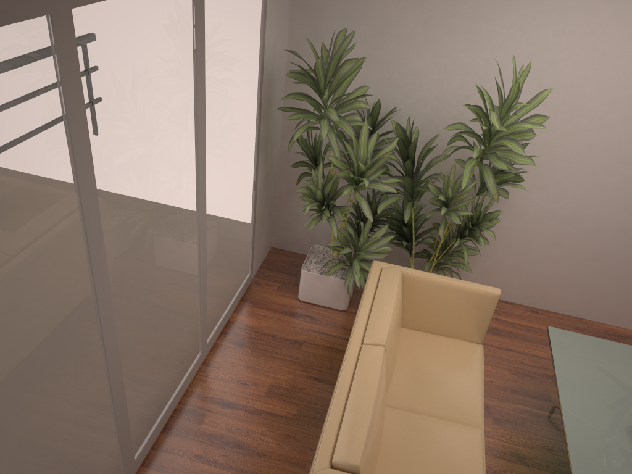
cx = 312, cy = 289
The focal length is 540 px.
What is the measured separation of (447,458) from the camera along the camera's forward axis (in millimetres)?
2886

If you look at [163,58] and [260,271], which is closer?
[163,58]

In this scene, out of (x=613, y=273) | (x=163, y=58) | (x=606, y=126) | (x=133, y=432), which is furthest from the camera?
(x=613, y=273)

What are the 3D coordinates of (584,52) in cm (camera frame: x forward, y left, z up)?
(365, -183, 159)

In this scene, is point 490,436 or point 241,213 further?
point 241,213

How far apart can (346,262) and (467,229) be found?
1085mm

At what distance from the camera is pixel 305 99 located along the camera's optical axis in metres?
3.73

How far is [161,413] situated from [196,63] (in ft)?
6.48

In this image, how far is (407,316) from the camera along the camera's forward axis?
12.3 ft

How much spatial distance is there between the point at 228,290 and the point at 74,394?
191 centimetres

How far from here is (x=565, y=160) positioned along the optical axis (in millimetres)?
4060

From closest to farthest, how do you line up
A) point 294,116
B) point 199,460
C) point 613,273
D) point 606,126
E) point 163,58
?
point 163,58 < point 199,460 < point 294,116 < point 606,126 < point 613,273

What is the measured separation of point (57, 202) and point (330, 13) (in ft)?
9.30

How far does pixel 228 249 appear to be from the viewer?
382cm

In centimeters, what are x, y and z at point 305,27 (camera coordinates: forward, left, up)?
(398, 5, 192)

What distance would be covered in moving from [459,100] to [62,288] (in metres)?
3.17

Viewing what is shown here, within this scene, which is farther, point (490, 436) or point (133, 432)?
point (490, 436)

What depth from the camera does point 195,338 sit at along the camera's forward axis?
356cm

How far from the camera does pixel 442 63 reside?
12.8 ft

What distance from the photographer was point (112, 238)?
7.34ft

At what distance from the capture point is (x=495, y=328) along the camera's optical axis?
4.52 metres

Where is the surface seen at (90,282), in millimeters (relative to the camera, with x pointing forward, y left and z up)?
(2149, 874, 27)

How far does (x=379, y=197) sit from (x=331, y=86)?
1.30 meters
